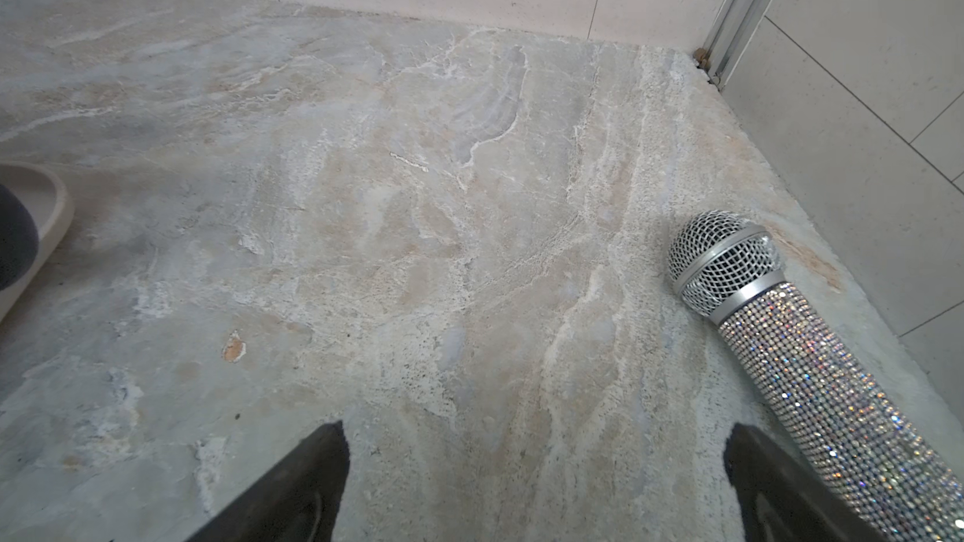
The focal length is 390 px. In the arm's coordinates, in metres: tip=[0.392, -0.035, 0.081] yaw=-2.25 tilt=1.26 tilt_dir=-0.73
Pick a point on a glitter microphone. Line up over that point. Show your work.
Glitter microphone: pixel (809, 362)
Where the gripper would land: (509, 507)
Error right in the image ≈ 0.118 m
Error up in the image ≈ 0.045 m
Image right, in the arm's axes = (cos(yaw), sin(yaw)) = (cos(-2.25), sin(-2.25)) = (-0.628, -0.778)
Image up, in the arm's axes = (-sin(yaw), cos(yaw)) = (0.778, -0.628)
Move = error right × image right + error up × image up = 0.118 × (-0.628, -0.778) + 0.045 × (0.778, -0.628) = (-0.039, -0.120) m
Goal = tip + move = (0.392, -0.035) + (-0.039, -0.120) = (0.353, -0.155) m
Length of the move = √((-0.039)² + (-0.120)²) = 0.126 m
Lined up to begin with (within 0.02 m)? 0.126 ≥ 0.02, so no
